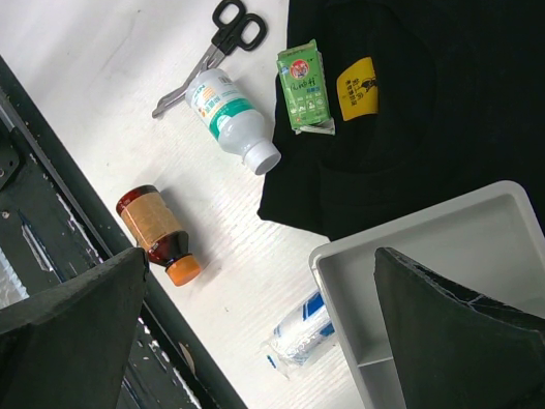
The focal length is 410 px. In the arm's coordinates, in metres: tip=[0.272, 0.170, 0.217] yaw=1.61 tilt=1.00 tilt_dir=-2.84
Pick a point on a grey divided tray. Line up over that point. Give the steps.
Grey divided tray: pixel (482, 239)
Going straight down, the gripper lands at: (337, 244)
Gap right in the picture ≈ 0.094 m
Gap up in the picture ≈ 0.003 m
Picture right, in the arm's axes = (cos(yaw), sin(yaw)) = (cos(1.61), sin(1.61)) = (-0.039, 0.999)
Picture up, in the arm's axes = (-sin(yaw), cos(yaw)) = (-0.999, -0.039)
Move = gap right * picture right + gap up * picture up = 0.094 * (-0.039, 0.999) + 0.003 * (-0.999, -0.039) = (-0.007, 0.094) m
New position = tip + move = (0.272, 0.170) + (-0.007, 0.094) = (0.265, 0.264) m
Distance to move = sqrt((-0.007)^2 + 0.094^2) = 0.094 m
Lined up before the move (within 0.02 m)? 0.094 >= 0.02, so no
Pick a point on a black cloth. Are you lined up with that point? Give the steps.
Black cloth: pixel (479, 47)
Going straight down, the gripper lands at: (337, 244)
Gap right in the picture ≈ 0.097 m
Gap up in the picture ≈ 0.139 m
Picture right, in the arm's axes = (cos(yaw), sin(yaw)) = (cos(1.61), sin(1.61)) = (-0.039, 0.999)
Picture up, in the arm's axes = (-sin(yaw), cos(yaw)) = (-0.999, -0.039)
Move = gap right * picture right + gap up * picture up = 0.097 * (-0.039, 0.999) + 0.139 * (-0.999, -0.039) = (-0.143, 0.091) m
New position = tip + move = (0.272, 0.170) + (-0.143, 0.091) = (0.129, 0.261) m
Distance to move = sqrt((-0.143)^2 + 0.091^2) = 0.169 m
Lined up (within 0.02 m)? 0.169 >= 0.02, so no
